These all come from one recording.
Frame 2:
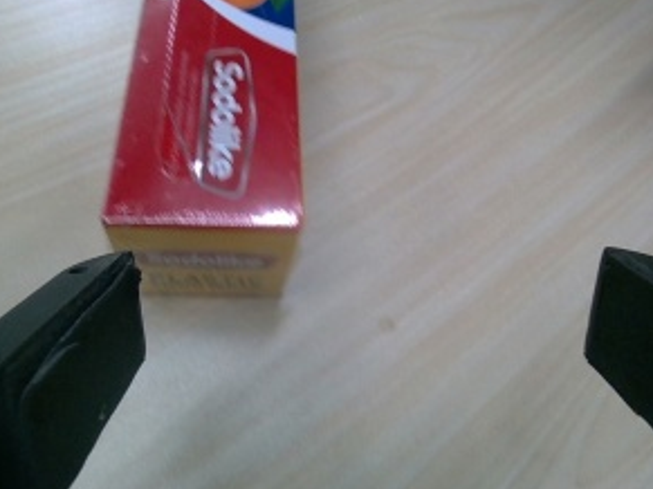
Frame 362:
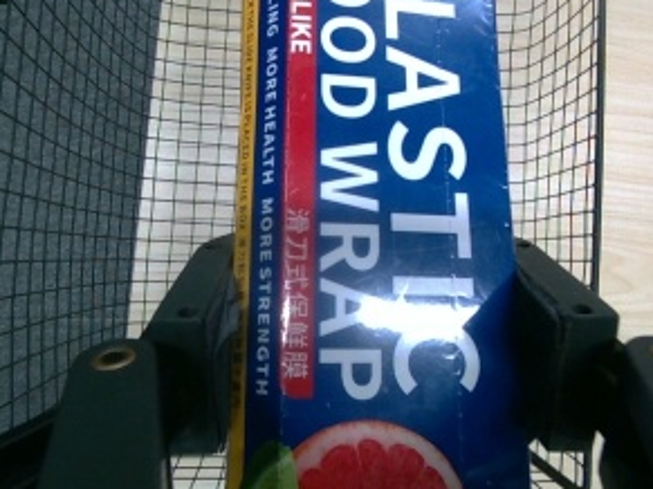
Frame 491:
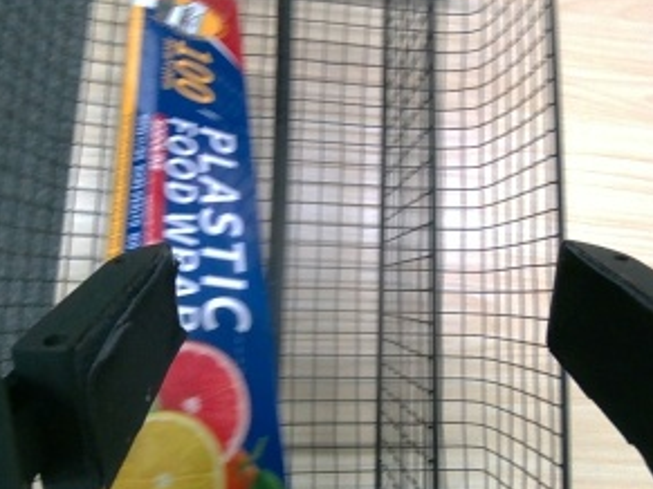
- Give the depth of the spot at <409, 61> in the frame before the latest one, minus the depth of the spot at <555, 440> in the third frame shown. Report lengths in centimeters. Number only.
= -24.5
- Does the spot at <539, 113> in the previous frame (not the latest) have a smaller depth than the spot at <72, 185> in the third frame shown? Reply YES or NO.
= NO
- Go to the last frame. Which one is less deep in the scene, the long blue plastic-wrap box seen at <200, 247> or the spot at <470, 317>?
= long blue plastic-wrap box seen at <200, 247>
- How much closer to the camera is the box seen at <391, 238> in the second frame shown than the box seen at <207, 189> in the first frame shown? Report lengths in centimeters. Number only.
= 4.6
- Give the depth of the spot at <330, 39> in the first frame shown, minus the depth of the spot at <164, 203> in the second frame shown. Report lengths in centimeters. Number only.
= -9.9
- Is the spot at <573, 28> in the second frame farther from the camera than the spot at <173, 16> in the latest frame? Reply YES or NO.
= YES
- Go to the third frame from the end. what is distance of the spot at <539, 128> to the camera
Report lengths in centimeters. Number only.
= 24.3
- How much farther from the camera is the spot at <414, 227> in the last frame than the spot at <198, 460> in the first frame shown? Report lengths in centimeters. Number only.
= 17.3
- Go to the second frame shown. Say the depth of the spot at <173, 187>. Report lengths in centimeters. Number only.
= 34.3
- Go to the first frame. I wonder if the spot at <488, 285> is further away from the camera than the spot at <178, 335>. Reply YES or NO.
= YES
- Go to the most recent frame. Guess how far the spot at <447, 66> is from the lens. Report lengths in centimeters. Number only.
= 35.0
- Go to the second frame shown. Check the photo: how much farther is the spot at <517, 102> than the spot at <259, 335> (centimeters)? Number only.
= 28.7
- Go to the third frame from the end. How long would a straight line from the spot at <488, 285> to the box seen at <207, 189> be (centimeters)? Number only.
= 12.0
